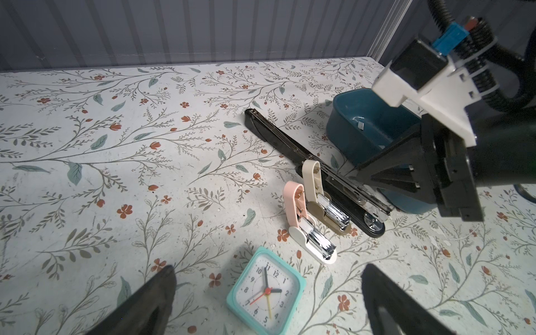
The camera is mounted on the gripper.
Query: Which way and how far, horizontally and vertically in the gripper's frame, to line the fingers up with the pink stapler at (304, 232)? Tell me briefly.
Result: Go 4.7 cm to the right and 8.6 cm down.
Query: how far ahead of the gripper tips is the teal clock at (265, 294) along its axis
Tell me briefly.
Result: It's 5.2 cm.
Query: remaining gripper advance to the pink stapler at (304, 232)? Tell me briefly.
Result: 11.5 cm forward.
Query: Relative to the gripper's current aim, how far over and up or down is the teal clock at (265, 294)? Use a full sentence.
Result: 0.2 cm to the left and 10.0 cm down should do it.
